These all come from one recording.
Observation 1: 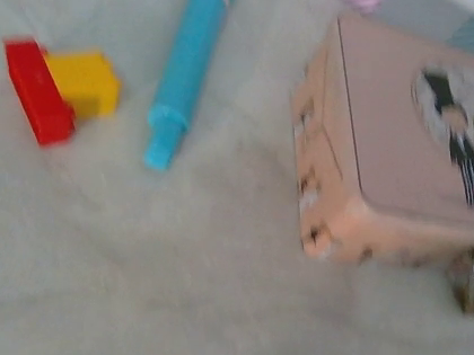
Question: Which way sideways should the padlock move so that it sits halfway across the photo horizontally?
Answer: left

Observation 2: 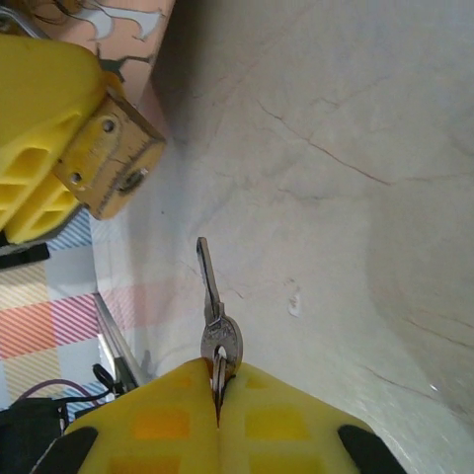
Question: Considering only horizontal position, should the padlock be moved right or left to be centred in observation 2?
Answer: right

